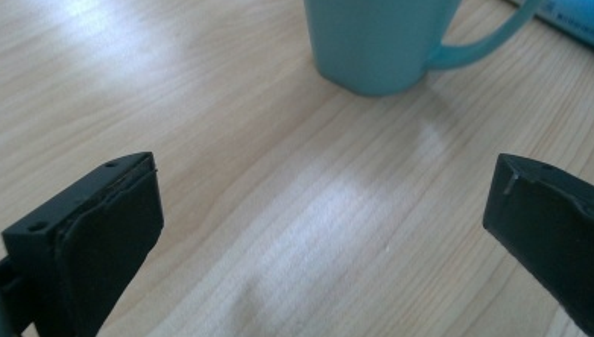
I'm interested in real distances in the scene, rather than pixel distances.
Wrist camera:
Work out how far point (363, 17) is from point (515, 25).
approx. 0.063 meters
In this photo, does point (363, 17) lie less than 0.07 meters from the point the shot was taken from? (yes/no)
no
Could you tell me how far apart point (134, 61) and point (263, 333) really are?
approx. 0.192 meters
If I'm looking through this camera, how far away is point (523, 88)?
approx. 0.187 meters
How far does the camera sit from point (134, 61)?
approx. 0.223 meters
is point (263, 333) closer than 0.06 meters to the camera
(yes/no)
no
I want to know how far point (224, 204) is from the camera.
approx. 0.164 meters
